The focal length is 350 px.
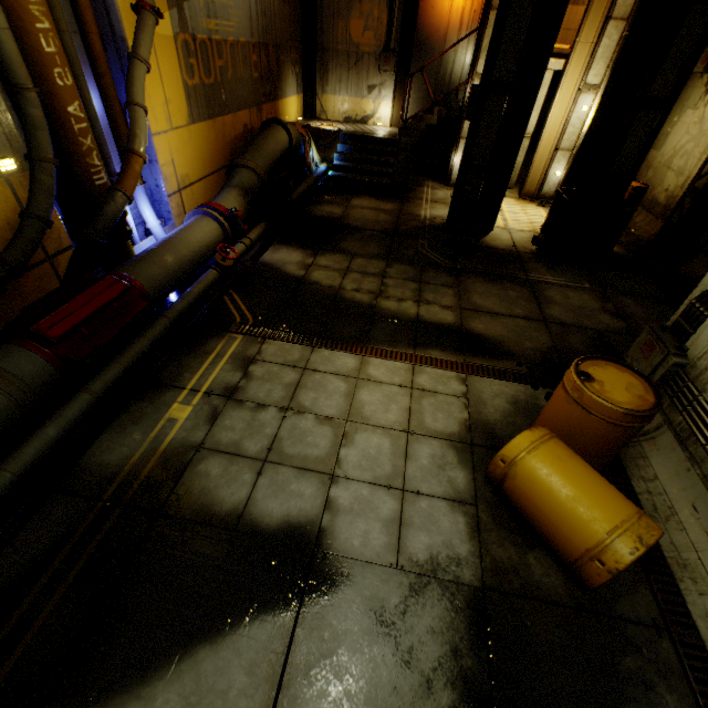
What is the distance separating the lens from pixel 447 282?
23.4 feet

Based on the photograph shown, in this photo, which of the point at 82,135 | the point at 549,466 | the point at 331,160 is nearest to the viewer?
the point at 549,466

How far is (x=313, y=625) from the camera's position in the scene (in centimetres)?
277

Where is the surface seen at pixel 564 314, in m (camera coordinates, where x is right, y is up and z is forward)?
(3.89, 0.72, 6.53)

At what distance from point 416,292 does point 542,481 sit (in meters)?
4.32

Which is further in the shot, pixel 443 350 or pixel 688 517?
pixel 443 350

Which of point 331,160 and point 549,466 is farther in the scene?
point 331,160

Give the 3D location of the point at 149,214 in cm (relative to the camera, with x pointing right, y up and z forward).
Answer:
(-383, 263, 664)

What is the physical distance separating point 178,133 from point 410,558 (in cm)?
837

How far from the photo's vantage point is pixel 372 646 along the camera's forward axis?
106 inches

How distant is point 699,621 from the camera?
2.97m

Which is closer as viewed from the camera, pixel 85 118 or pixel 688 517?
pixel 688 517

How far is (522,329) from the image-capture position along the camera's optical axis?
6.07 meters

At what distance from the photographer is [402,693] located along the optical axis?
251cm

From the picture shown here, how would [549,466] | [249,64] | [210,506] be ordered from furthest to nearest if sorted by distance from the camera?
1. [249,64]
2. [210,506]
3. [549,466]

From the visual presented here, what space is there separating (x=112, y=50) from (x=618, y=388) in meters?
8.53

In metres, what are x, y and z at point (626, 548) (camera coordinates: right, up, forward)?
(2.05, -1.46, 2.67)

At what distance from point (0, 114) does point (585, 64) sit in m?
12.9

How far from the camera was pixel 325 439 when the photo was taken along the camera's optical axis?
4.08 metres

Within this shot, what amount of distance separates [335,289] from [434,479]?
3988 mm

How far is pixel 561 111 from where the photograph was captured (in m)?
10.5

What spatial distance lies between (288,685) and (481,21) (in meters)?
14.0

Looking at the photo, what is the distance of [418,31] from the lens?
11914mm
